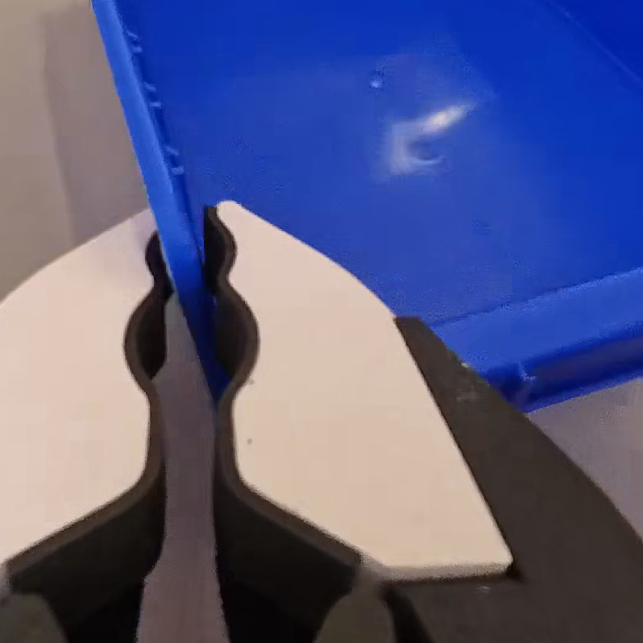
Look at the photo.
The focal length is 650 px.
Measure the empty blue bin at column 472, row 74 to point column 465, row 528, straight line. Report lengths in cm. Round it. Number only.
24
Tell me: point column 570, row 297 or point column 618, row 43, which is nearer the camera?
point column 570, row 297
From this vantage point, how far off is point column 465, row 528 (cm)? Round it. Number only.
7
